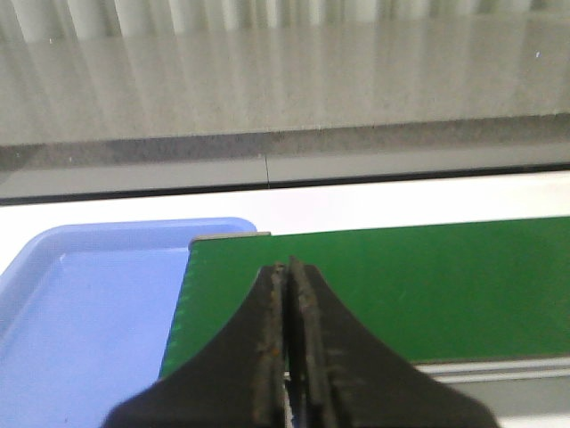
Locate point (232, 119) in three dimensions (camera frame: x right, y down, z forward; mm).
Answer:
(-72, -101, 591)

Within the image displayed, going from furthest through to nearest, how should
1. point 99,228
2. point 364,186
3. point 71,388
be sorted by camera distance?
1. point 364,186
2. point 99,228
3. point 71,388

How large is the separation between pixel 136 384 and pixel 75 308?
0.126 m

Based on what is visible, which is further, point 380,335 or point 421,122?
point 421,122

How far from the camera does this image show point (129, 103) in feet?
2.170

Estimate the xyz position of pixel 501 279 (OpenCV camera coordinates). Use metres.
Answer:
(0.174, 0.069, 0.354)

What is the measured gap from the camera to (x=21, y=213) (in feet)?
1.967

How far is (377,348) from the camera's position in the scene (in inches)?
2.89

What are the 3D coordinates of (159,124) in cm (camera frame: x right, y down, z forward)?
(-17.0, -9.4, 59.1)

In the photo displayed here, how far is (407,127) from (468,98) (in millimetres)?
114

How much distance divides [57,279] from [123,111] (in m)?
0.264

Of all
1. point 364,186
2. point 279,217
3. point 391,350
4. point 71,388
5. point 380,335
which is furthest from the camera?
point 364,186

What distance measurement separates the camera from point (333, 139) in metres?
0.567

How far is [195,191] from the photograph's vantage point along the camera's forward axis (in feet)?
2.026

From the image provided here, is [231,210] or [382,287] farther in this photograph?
[231,210]

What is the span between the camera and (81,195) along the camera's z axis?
0.617 meters

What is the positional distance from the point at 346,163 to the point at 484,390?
1.126 feet

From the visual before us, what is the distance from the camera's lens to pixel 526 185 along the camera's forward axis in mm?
572

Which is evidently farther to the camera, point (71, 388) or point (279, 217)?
point (279, 217)

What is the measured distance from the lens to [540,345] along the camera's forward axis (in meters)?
0.300

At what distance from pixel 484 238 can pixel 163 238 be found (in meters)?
0.338

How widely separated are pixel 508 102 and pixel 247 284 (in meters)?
0.441

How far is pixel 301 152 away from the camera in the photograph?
0.580 meters
